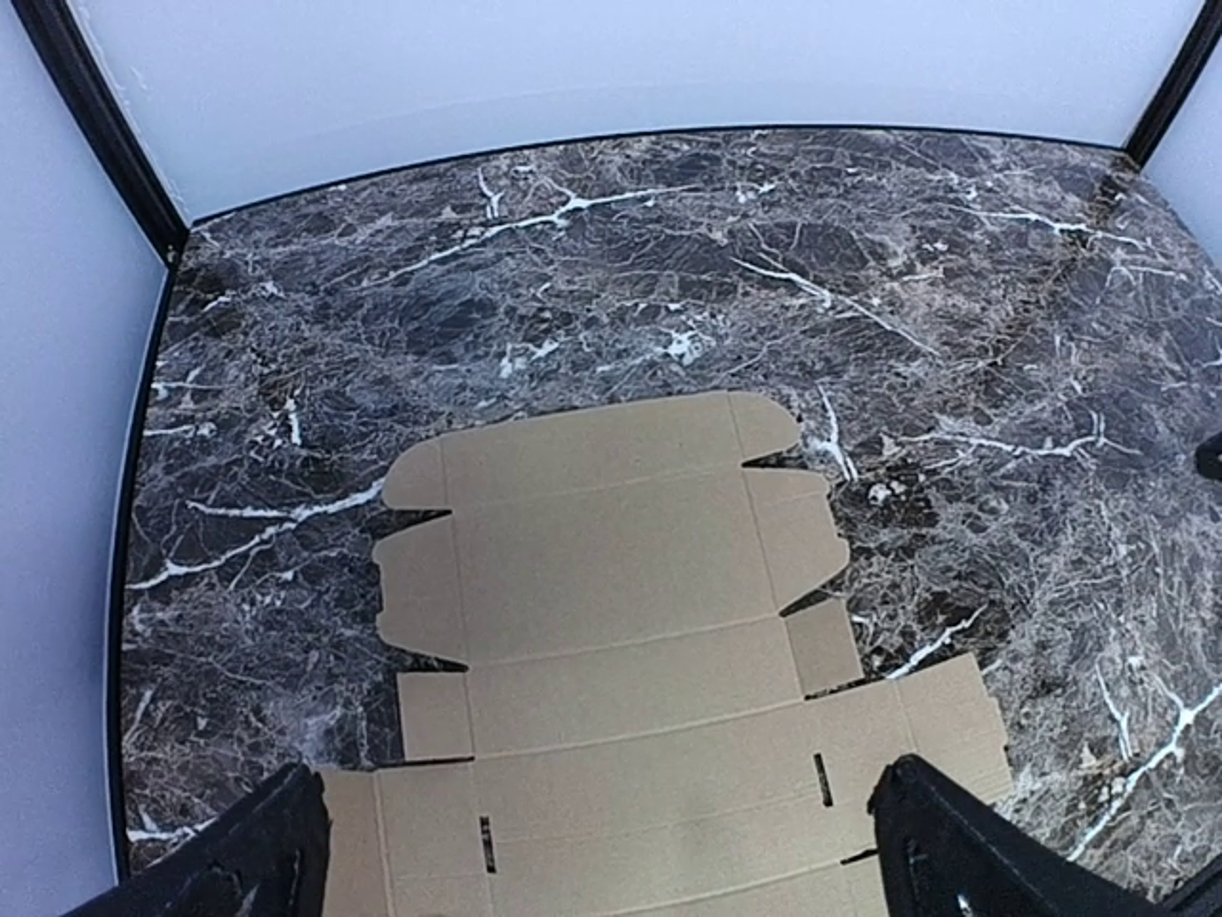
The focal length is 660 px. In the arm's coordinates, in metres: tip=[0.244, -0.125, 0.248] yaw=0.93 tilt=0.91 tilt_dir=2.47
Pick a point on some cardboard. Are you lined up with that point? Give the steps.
Cardboard: at (631, 755)
Where the gripper would land if lowered vertically: (595, 794)
Offset right in the image ≈ 0.019 m
Offset up in the image ≈ 0.020 m
Image right, in the arm's axes = (cos(yaw), sin(yaw)) = (cos(0.93), sin(0.93)) = (0.598, 0.802)
Image up, in the arm's axes = (-sin(yaw), cos(yaw)) = (-0.802, 0.598)
Move = offset right · image right + offset up · image up = 0.019 · (0.598, 0.802) + 0.020 · (-0.802, 0.598) = (-0.005, 0.027) m
New position = tip + move = (0.244, -0.125) + (-0.005, 0.027) = (0.239, -0.098) m
Length of the move = √((-0.005)² + 0.027²) = 0.027 m
Lined up (within 0.02 m)? 0.027 ≥ 0.02, so no
